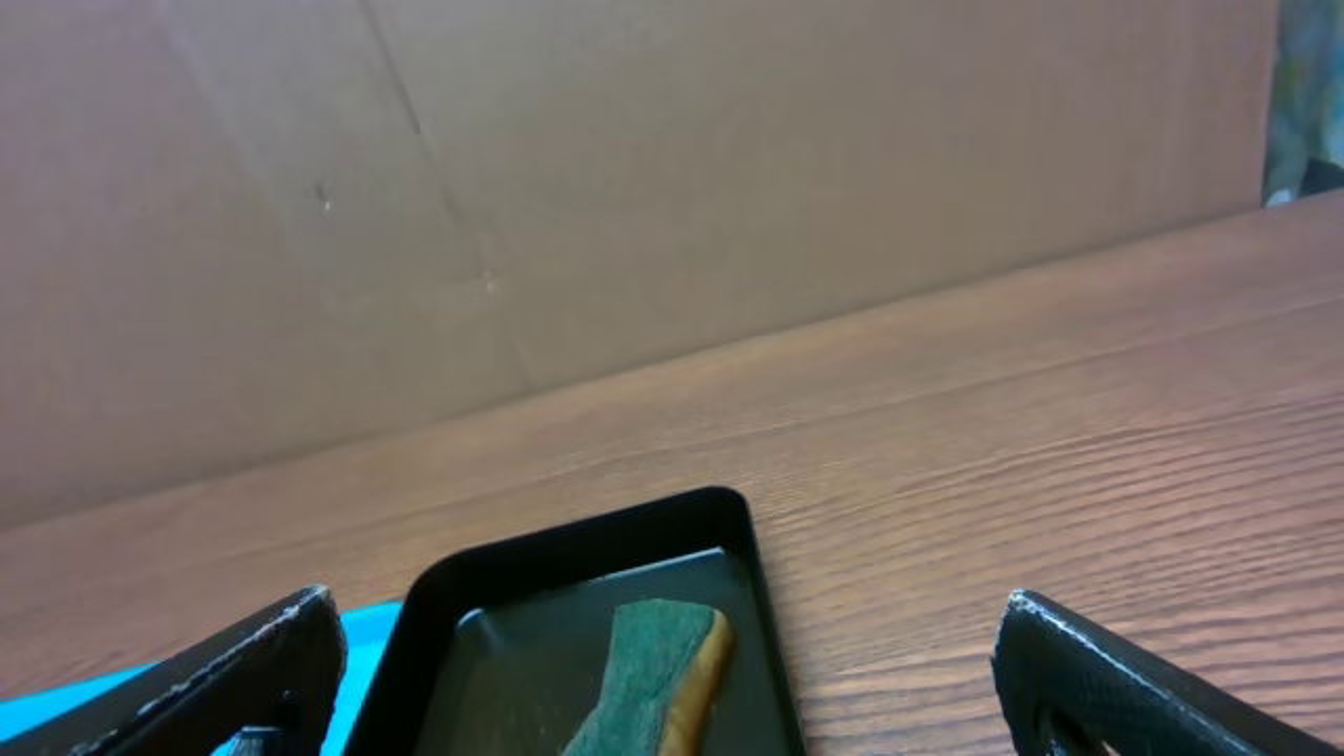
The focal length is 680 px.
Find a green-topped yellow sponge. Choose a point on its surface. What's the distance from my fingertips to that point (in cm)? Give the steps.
Where the fingertips would meet: at (664, 625), depth: about 9.5 cm
Green-topped yellow sponge: at (668, 652), depth: about 29.1 cm
Forward = object depth - fingertip depth = 29.1 - 9.5 = 19.6 cm
Right of the fingertips: about 0.1 cm
Down from the fingertips: about 8.3 cm
Distance = sqrt(forward^2 + right^2 + down^2) = sqrt(19.6^2 + 0.1^2 + 8.3^2) = 21.3 cm
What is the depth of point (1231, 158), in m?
0.554
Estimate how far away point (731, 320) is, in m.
0.624
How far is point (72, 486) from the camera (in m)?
0.723
